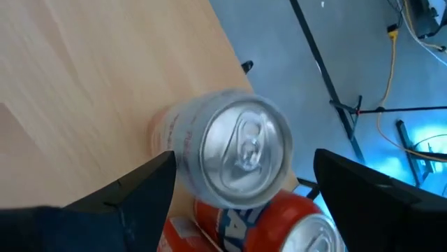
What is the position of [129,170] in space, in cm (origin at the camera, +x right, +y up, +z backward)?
(-8.1, -4.0, -19.7)

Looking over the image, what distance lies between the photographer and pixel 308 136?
164.9 cm

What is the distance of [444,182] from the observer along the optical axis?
2.589 meters

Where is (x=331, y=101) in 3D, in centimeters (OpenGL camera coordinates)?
(85.2, 17.6, -176.4)

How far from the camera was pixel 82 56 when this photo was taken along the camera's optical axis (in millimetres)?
181

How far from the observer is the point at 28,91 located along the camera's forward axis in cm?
16.6

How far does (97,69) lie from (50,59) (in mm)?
32

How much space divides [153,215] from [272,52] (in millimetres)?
1551

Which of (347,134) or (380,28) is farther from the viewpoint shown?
(380,28)

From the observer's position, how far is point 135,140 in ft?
0.655

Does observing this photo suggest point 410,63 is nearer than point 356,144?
No

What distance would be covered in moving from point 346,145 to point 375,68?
2.613 ft

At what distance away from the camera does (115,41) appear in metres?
0.192

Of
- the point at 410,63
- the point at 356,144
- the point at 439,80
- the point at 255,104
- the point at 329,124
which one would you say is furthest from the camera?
the point at 439,80

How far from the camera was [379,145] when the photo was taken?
205.4 centimetres

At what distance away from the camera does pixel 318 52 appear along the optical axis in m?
1.701

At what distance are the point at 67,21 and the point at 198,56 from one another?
0.110 meters
